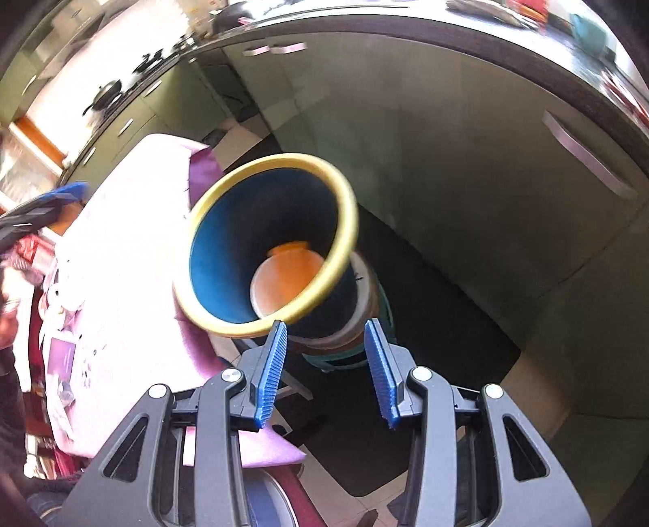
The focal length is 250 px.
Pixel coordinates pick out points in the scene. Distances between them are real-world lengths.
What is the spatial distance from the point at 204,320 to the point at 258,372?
16.7 centimetres

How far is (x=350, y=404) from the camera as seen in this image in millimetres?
716

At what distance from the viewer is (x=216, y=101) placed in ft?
4.730

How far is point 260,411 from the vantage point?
0.065 meters

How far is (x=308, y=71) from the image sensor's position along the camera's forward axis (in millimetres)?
466

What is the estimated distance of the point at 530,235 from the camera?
1.047 ft

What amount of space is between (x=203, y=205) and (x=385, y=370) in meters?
0.308

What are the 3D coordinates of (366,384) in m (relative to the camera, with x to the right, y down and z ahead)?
(0.140, 0.372, 0.728)

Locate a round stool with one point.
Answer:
[365, 308]

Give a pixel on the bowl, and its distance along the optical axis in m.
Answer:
[284, 280], 0.368 m

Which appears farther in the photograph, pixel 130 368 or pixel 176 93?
pixel 176 93

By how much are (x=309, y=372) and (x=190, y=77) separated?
6.340ft

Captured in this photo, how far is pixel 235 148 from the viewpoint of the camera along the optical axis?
1.445 meters

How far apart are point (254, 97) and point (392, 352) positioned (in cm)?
113.3

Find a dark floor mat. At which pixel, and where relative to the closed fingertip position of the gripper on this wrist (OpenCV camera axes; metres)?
[426,324], offset (0.330, 0.144, 0.601)

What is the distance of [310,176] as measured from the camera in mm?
294

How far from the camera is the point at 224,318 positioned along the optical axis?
264 mm

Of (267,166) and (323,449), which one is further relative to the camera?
(323,449)

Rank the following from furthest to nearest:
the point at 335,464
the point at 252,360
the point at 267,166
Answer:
the point at 335,464
the point at 267,166
the point at 252,360

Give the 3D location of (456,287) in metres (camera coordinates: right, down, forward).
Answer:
(0.442, 0.064, 0.740)
